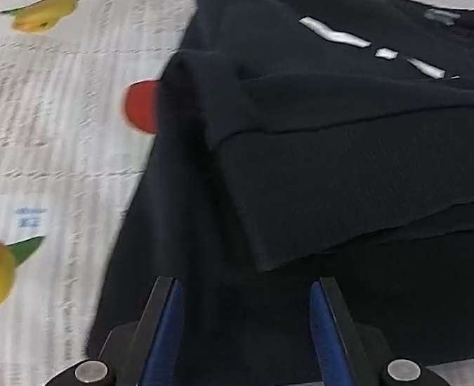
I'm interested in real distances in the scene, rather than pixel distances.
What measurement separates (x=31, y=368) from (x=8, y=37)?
262mm

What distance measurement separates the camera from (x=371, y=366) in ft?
0.256

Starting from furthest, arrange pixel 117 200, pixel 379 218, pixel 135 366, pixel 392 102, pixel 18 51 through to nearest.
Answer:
pixel 18 51 → pixel 117 200 → pixel 392 102 → pixel 379 218 → pixel 135 366

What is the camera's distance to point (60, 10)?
328mm

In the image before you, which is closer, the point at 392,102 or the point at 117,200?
the point at 392,102

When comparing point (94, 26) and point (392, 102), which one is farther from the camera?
point (94, 26)

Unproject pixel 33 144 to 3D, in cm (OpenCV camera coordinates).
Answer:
(-12.2, -2.8, 23.7)

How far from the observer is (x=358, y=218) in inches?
6.48

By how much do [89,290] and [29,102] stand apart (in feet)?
0.471

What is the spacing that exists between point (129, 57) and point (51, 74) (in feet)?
0.200

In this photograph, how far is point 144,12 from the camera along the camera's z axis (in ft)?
1.138

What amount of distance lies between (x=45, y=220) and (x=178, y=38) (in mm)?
193

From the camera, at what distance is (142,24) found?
0.334 m

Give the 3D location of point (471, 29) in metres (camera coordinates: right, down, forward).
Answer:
(0.269, -0.184, 0.412)

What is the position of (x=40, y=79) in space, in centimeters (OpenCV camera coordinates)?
(-13.8, -7.8, 27.2)

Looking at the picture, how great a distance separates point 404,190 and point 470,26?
0.363 m

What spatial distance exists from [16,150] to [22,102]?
45 mm

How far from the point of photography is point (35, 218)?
8.14 inches

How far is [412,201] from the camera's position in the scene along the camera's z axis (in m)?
0.170

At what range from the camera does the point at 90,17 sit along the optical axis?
0.329 meters

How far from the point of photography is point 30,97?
261mm

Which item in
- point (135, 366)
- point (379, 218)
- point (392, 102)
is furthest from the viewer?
point (392, 102)
